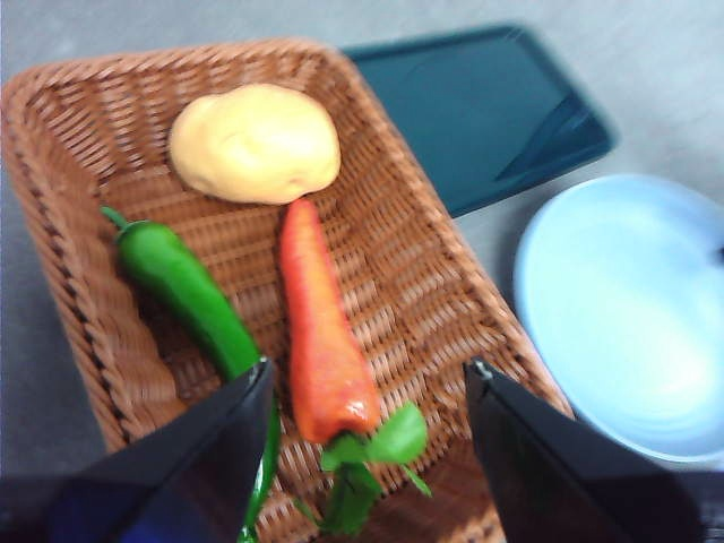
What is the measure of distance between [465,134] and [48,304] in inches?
12.31

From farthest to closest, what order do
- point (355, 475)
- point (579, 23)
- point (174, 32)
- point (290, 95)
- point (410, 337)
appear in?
point (579, 23)
point (174, 32)
point (410, 337)
point (290, 95)
point (355, 475)

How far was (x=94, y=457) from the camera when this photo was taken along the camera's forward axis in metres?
0.24

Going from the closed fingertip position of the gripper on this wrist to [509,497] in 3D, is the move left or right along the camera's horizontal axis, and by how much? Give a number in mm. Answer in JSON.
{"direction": "right", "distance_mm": 29}

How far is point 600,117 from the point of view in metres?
0.48

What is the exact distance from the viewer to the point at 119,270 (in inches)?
10.14

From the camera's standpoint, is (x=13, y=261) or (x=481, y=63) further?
(x=481, y=63)

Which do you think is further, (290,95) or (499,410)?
(290,95)

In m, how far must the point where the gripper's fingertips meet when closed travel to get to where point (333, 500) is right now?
0.15

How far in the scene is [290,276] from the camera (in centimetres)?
28.1

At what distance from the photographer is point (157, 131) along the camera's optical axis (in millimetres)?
304

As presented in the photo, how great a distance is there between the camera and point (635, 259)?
1.368 feet

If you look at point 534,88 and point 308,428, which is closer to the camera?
point 308,428

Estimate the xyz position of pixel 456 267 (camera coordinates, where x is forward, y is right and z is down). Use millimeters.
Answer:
(285, 48, -3)

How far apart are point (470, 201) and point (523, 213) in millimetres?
49

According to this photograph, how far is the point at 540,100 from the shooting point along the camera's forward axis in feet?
1.53

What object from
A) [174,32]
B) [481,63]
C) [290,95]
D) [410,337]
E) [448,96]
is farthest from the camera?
[481,63]

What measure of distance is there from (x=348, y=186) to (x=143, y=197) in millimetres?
122

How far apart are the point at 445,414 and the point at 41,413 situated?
0.677 ft

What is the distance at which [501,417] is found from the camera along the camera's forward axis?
0.350ft

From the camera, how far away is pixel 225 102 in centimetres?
27.6

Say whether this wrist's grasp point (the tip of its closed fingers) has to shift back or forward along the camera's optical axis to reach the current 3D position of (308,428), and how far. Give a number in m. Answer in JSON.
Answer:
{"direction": "forward", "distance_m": 0.110}

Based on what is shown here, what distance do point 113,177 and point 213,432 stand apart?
0.25 metres

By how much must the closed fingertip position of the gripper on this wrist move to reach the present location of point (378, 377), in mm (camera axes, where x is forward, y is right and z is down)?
(160, 5, 33)

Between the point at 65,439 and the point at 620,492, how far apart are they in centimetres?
25.4

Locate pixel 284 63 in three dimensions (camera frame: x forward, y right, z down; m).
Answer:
(0.318, -0.053, -0.128)

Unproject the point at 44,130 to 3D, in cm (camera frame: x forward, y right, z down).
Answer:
(25.3, -15.9, -6.9)
